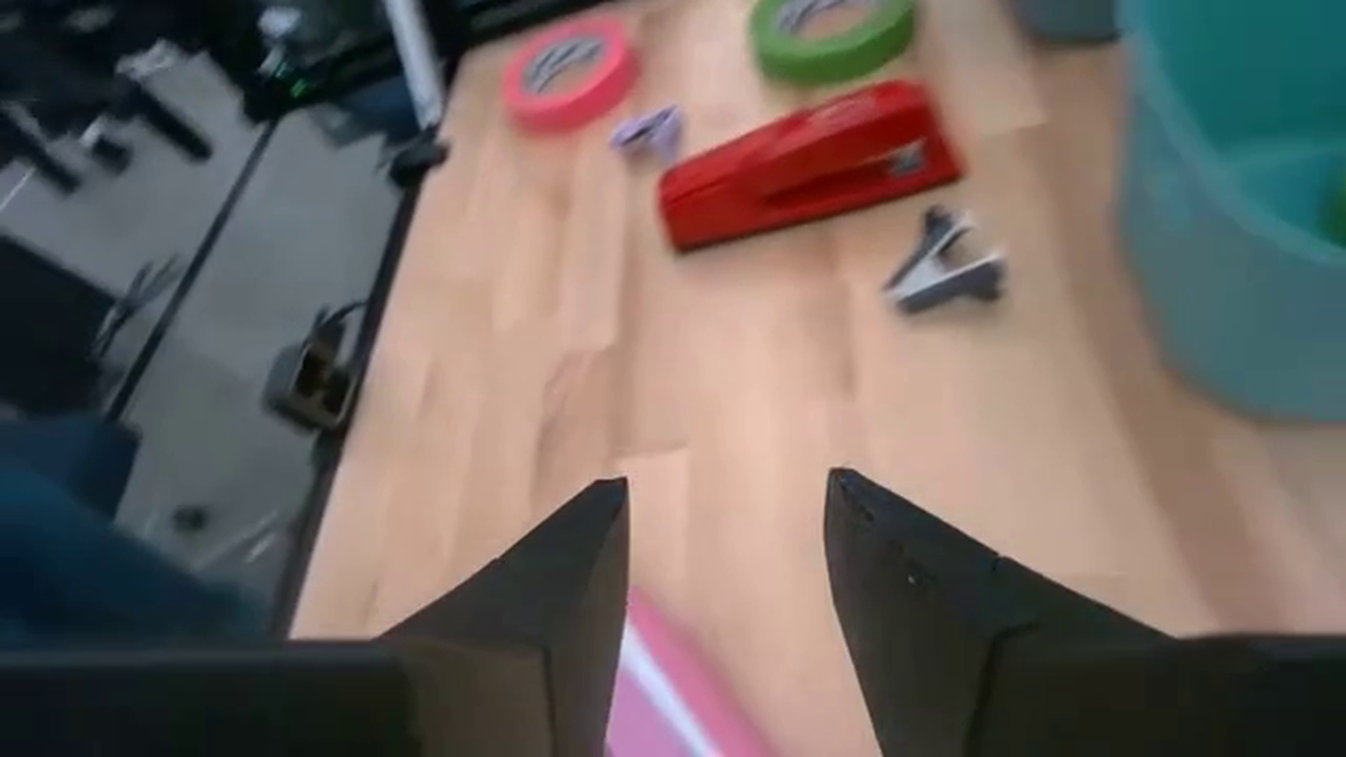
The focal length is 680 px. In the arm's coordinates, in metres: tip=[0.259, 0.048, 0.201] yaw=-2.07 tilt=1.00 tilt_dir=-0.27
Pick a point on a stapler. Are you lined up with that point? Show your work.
Stapler: at (852, 154)
Going straight down, the gripper lands at: (868, 711)
Offset right in the image ≈ 0.041 m, ignoring height (the point only appears left of the landing spot because of the viewpoint)
Offset up in the image ≈ 0.280 m
Image right, in the arm's axes = (cos(yaw), sin(yaw)) = (cos(-2.07), sin(-2.07)) = (-0.479, -0.878)
Image up, in the arm's axes = (-sin(yaw), cos(yaw)) = (0.878, -0.479)
Move = offset right × image right + offset up × image up = 0.041 × (-0.479, -0.878) + 0.280 × (0.878, -0.479) = (0.226, -0.170) m
Target = tip + move = (0.259, 0.048) + (0.226, -0.170) = (0.485, -0.122) m
Distance to move = √(0.226² + (-0.170)²) = 0.283 m
Lined up (within 0.02 m)? 0.283 ≥ 0.02, so no
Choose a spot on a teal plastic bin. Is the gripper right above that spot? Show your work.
Teal plastic bin: at (1235, 137)
Going straight down, the gripper lands at: (868, 711)
Offset right in the image ≈ 0.222 m
Offset up in the image ≈ 0.246 m
Image right, in the arm's axes = (cos(yaw), sin(yaw)) = (cos(-2.07), sin(-2.07)) = (-0.479, -0.878)
Image up, in the arm's axes = (-sin(yaw), cos(yaw)) = (0.878, -0.479)
Move = offset right × image right + offset up × image up = 0.222 × (-0.479, -0.878) + 0.246 × (0.878, -0.479) = (0.110, -0.313) m
Target = tip + move = (0.259, 0.048) + (0.110, -0.313) = (0.369, -0.265) m
Distance to move = √(0.110² + (-0.313)²) = 0.332 m
Lined up (within 0.02 m)? 0.332 ≥ 0.02, so no
